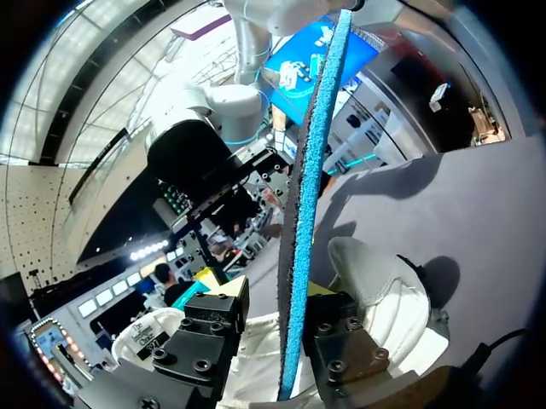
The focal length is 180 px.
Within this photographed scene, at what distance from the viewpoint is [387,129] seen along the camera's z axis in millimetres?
1531

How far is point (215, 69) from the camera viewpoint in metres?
4.37

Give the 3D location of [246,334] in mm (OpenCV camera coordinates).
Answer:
(-19, 95, 111)

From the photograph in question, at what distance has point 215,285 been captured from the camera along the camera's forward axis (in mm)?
142

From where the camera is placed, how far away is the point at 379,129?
2.23 meters

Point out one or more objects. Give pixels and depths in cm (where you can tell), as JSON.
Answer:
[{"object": "insole", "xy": [311, 196]}, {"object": "white shoe", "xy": [375, 290], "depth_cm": 7.1}]

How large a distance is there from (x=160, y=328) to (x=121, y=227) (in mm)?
6790

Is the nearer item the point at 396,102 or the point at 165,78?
the point at 396,102

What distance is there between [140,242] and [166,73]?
5649 mm

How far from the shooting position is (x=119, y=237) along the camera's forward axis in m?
4.46

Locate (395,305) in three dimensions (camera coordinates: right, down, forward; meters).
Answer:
(0.063, 0.049, 0.065)

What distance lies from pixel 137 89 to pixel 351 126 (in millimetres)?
6336

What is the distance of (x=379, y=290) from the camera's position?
0.07m

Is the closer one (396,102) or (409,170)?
(409,170)

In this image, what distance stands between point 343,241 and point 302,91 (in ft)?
4.99

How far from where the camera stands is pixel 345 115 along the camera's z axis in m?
3.26

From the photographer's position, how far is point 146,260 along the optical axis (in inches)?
193.33
